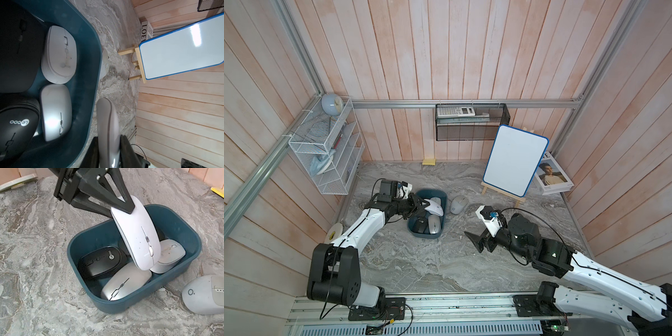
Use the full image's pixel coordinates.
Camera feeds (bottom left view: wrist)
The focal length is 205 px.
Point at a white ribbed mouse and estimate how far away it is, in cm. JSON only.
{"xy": [171, 254], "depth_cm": 43.0}
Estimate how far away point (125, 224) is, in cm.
29.4
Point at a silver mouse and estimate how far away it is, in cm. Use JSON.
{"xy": [125, 283], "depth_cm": 38.5}
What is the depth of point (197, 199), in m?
0.616
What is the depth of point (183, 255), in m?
0.439
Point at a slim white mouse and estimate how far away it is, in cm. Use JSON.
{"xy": [140, 238], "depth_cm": 30.3}
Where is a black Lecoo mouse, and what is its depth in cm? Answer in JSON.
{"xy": [99, 261], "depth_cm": 41.0}
